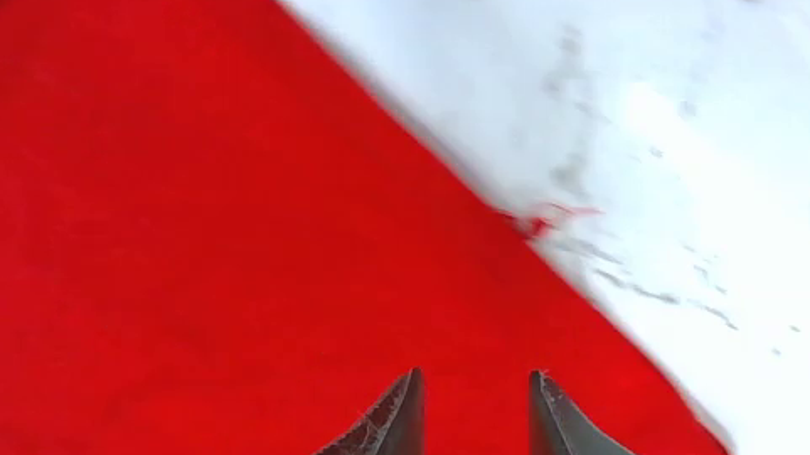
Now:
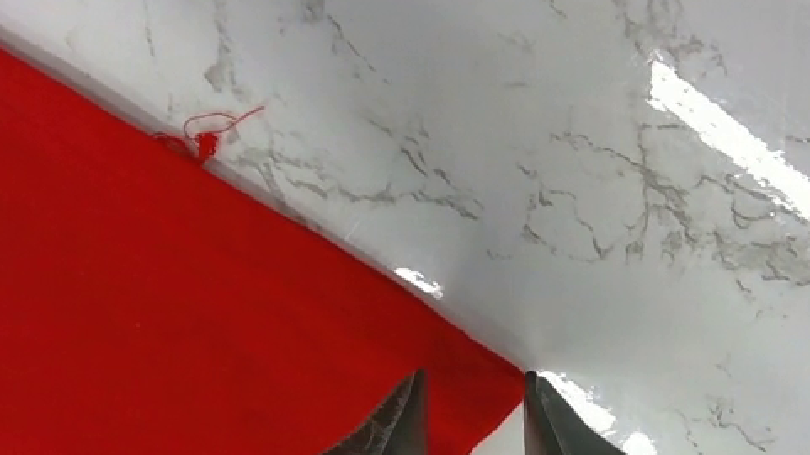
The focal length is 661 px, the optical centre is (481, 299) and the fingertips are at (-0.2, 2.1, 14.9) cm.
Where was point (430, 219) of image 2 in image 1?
[698, 322]
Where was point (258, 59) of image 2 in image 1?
[605, 173]
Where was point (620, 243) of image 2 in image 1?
out of view
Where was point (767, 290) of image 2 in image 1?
out of view
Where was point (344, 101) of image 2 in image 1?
[664, 220]
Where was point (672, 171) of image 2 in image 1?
out of view
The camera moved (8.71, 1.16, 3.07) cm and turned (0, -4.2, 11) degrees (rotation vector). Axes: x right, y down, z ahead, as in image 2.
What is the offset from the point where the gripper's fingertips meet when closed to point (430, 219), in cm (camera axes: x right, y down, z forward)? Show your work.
Match in image 1: (698, 322)
Lens distortion: small
With the camera's turn undone = (698, 322) rotated by (0, 4.2, -11) degrees = (753, 275)
Disparity in x = 753 - 430 = 323 px
Pixels from centre = 753 - 481 = 272 px
Depth = (focal length * move right - pixels from centre * move ahead) / disparity = (661 * 8.71 - 272 * 3.07) / 323 = (5757.31 - 835.04) / 323 = 4922.27 / 323 = 15.2 cm
Right of the camera = (x - centre x) * depth / focal length = (430 - 481) * 15.2 / 661 = -1.2 cm
Down from the camera = (y - centre y) * depth / focal length = (219 - 299) * 15.2 / 661 = -1.8 cm
From the fingertips = (right, down, depth) - fingertips = (-1.2, -1.8, 15.2) - (-0.2, 2.1, 14.9) = (-1.0, -3.9, 0.3) cm
Between the fingers? no
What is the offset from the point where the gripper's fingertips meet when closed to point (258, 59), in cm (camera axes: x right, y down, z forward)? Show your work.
Match in image 1: (605, 173)
Lens distortion: small
With the camera's turn undone = (605, 173) rotated by (0, 4.2, -11) degrees = (629, 145)
Disparity in x = 629 - 258 = 371 px
Pixels from centre = 629 - 481 = 148 px
Depth = (focal length * move right - pixels from centre * move ahead) / disparity = (661 * 8.71 - 148 * 3.07) / 371 = (5757.31 - 454.36) / 371 = 5302.95 / 371 = 14.3 cm
Right of the camera = (x - centre x) * depth / focal length = (258 - 481) * 14.3 / 661 = -4.8 cm
Down from the camera = (y - centre y) * depth / focal length = (59 - 299) * 14.3 / 661 = -5.2 cm
From the fingertips = (right, down, depth) - fingertips = (-4.8, -5.2, 14.3) - (-0.2, 2.1, 14.9) = (-4.6, -7.3, -0.6) cm
Between the fingers? no
